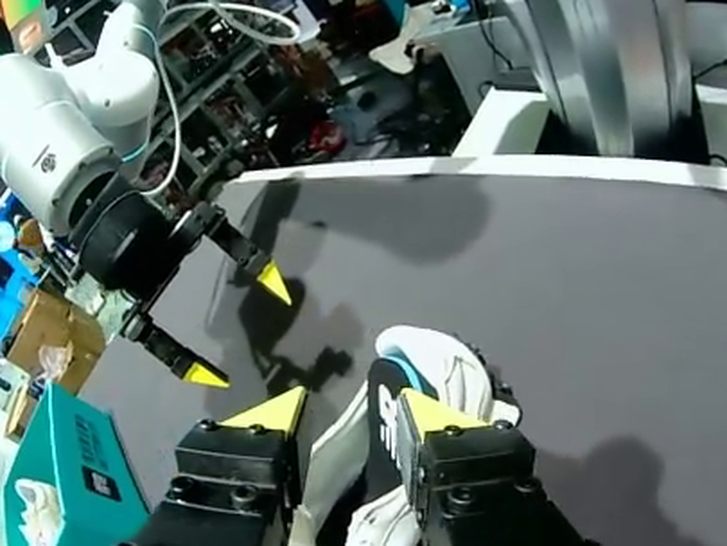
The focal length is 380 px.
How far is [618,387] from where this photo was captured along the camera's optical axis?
228 millimetres

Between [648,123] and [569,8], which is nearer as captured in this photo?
[569,8]

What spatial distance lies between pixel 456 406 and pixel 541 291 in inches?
6.43

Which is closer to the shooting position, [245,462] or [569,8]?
[245,462]

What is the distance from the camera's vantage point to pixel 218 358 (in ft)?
1.662

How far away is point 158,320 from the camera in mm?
689

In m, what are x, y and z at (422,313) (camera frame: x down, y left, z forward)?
(0.040, -0.059, 0.373)

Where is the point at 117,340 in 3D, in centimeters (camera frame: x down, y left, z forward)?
(16.7, 58.5, 76.1)

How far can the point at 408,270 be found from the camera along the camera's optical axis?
16.56 inches

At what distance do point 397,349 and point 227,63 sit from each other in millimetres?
2565

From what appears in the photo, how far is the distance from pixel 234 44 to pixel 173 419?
2.484 m

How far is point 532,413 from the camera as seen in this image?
25.7cm

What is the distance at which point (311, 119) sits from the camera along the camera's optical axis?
8.775 feet

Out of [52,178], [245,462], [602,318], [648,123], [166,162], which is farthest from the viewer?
[166,162]

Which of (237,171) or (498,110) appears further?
(237,171)

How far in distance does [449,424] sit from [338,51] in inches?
180.74

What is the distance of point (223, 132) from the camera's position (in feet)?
7.405

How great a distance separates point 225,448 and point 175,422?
49.3 centimetres

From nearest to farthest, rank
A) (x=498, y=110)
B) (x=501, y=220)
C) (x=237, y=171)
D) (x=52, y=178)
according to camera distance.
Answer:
1. (x=52, y=178)
2. (x=501, y=220)
3. (x=498, y=110)
4. (x=237, y=171)

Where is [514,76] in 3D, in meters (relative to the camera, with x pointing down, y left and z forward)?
(-0.560, -0.432, 0.923)

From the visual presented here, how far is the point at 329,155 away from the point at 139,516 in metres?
2.466

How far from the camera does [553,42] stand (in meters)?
0.513

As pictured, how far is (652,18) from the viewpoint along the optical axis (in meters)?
0.360
